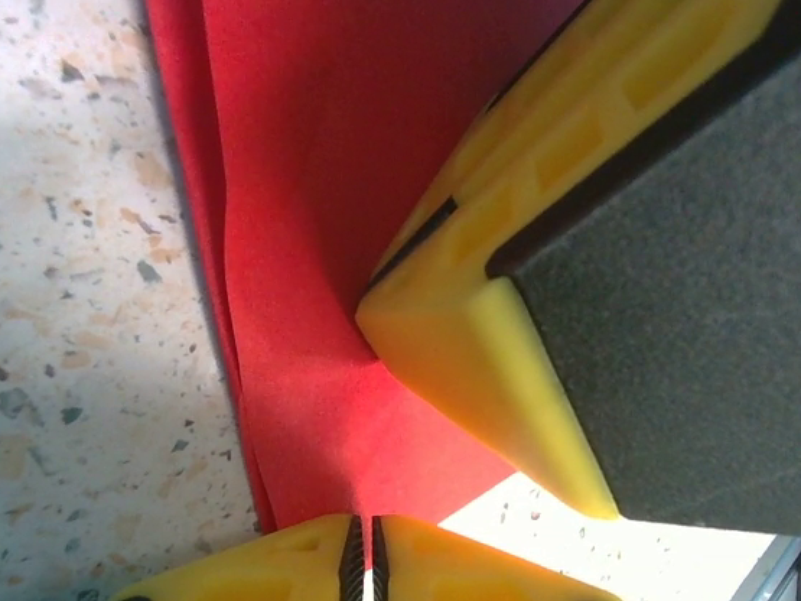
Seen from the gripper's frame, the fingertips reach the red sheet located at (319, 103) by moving 7 mm to the left, 66 mm up and 17 mm forward.
